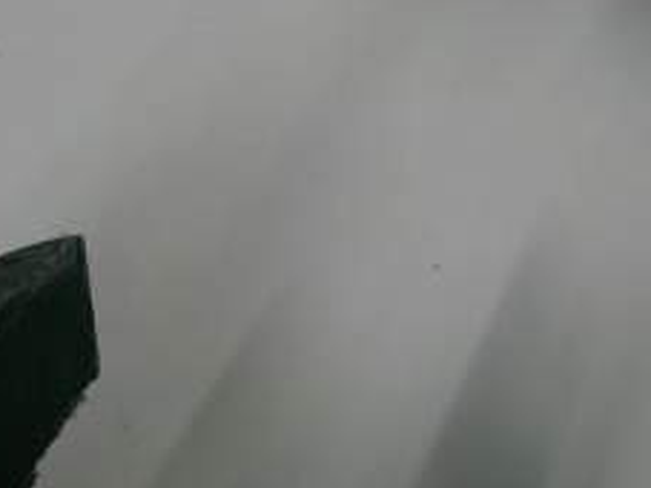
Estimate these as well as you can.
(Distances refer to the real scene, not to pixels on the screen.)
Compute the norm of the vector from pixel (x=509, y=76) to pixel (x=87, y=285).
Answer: Around 130 millimeters.
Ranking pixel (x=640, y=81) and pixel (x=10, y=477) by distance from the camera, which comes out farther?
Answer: Pixel (x=640, y=81).
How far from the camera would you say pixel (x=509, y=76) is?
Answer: Around 171 millimeters.
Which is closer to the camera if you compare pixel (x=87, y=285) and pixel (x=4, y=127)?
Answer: Pixel (x=87, y=285).
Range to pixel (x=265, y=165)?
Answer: Around 155 millimeters.
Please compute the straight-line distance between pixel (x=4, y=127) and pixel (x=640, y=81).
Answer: Around 172 millimeters.
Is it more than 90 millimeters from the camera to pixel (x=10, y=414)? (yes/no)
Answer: No.
